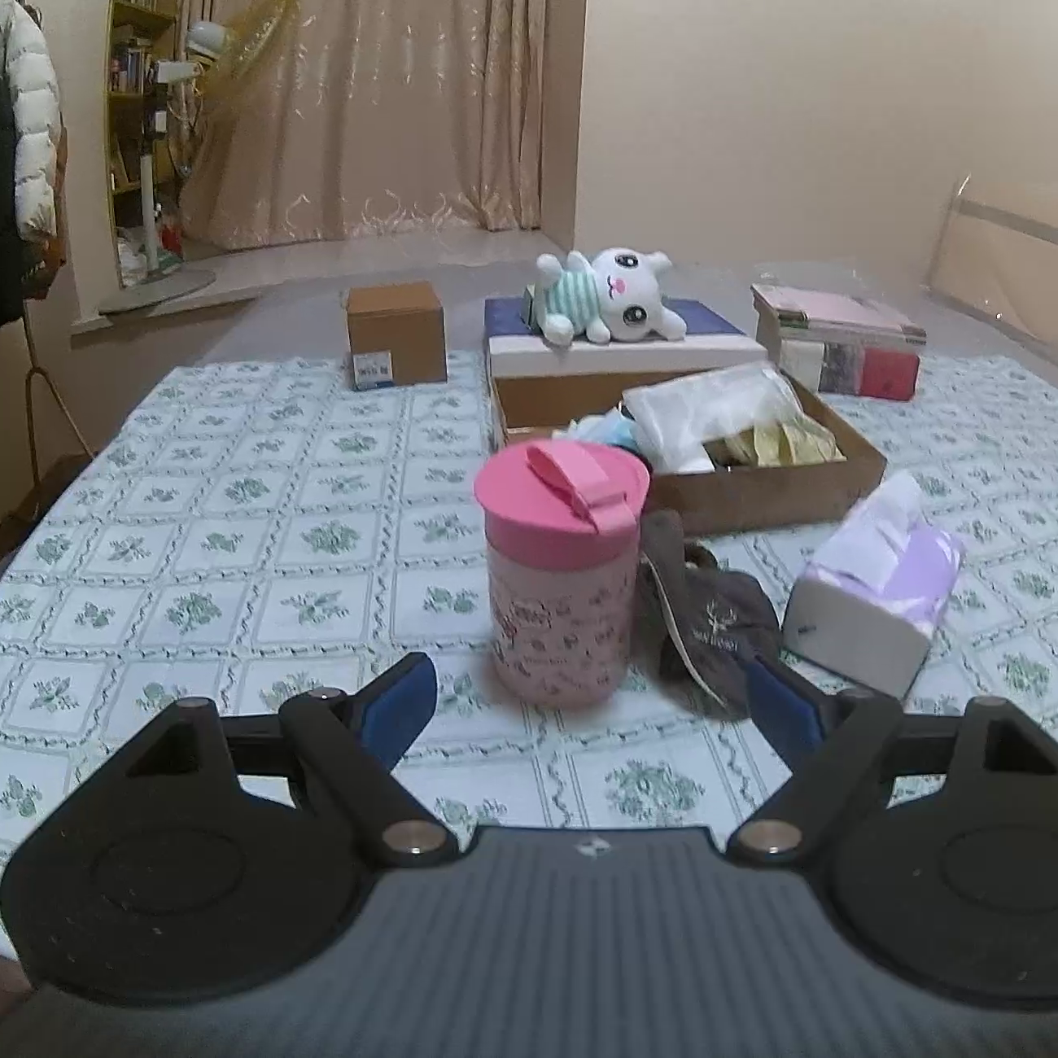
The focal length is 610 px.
Which has less clearance from the photo's top edge, the pink cup or the white plush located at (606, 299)?
The white plush
To hold on to the brown cardboard box located at (746, 497) for as long as possible while panning, which way should the camera go, right or left?
Right
If objects in the photo were listed from top to bottom, which of the white plush or the pink cup would come later?
The pink cup
Suppose a leash fixed at the camera lets a toy go as far as the pink cup at most. Could the toy get to the white plush?
No
Which of the white plush or the pink cup could the wrist camera touch with a longer straight move?
The white plush
